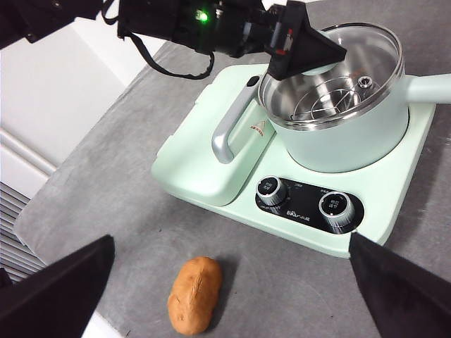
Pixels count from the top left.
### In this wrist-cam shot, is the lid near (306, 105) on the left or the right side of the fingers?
Right

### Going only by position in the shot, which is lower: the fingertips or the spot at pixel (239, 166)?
The fingertips

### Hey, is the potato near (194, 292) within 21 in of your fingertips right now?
Yes

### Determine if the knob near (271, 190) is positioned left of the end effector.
No

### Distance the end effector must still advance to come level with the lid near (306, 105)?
~29.4 cm

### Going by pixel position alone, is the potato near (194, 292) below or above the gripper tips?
Below

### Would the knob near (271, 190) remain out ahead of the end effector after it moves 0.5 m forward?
No

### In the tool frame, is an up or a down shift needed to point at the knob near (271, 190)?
Down

